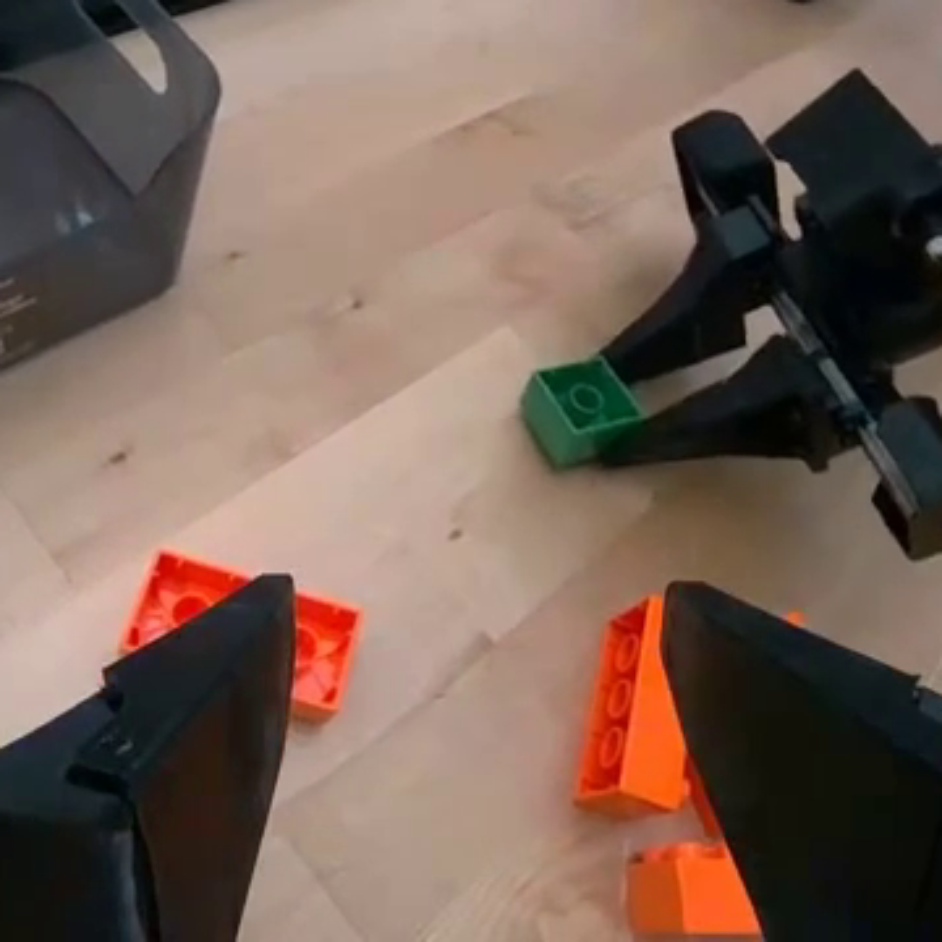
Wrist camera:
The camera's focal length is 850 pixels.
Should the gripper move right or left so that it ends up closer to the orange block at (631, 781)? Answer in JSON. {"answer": "right"}
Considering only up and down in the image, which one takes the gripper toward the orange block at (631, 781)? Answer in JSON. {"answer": "down"}
